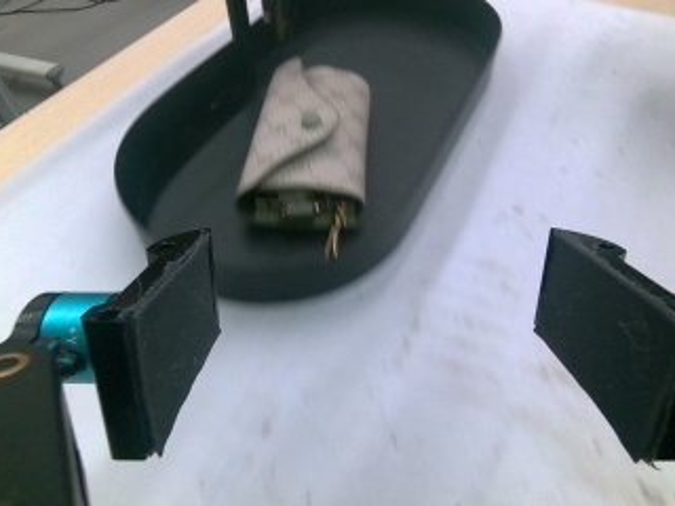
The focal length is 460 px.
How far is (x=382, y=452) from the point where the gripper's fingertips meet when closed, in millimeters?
86

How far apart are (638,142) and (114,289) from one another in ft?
1.012

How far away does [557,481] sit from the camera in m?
0.161

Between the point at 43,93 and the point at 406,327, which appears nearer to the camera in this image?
the point at 406,327

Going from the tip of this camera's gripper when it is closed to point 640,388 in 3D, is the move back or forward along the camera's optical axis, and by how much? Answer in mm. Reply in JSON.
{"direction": "back", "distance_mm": 38}

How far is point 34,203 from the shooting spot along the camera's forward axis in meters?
0.251

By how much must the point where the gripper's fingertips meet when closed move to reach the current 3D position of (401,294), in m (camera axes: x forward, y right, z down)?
(0.097, 0.020, 0.011)

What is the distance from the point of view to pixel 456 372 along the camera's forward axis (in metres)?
0.187

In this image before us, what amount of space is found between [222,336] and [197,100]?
0.156 m

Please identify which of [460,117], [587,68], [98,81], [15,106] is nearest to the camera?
[460,117]

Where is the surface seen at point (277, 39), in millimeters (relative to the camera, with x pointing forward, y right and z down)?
(333, -44, -156)

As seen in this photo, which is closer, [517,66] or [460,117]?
[460,117]

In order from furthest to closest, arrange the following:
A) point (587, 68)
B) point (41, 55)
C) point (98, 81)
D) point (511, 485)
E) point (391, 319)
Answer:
1. point (41, 55)
2. point (98, 81)
3. point (587, 68)
4. point (391, 319)
5. point (511, 485)

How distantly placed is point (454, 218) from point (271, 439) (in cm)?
14.2

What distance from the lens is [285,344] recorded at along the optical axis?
19.6 cm

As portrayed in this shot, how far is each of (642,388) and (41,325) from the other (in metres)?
0.101

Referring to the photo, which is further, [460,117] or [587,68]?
[587,68]

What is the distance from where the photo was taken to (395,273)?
0.218m

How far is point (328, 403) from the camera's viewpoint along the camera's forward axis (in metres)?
0.180

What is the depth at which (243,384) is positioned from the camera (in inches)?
7.29

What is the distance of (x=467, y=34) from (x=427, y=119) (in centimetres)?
9.6

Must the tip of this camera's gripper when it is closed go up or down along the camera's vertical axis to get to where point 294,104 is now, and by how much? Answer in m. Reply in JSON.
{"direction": "up", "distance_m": 0.088}

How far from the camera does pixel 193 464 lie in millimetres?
166

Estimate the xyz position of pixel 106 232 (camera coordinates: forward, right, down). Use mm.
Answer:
(236, -120, -10)

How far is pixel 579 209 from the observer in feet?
0.799

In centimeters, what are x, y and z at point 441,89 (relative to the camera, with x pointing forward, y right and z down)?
(31.9, 7.3, -11.4)

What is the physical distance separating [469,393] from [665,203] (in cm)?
16.3
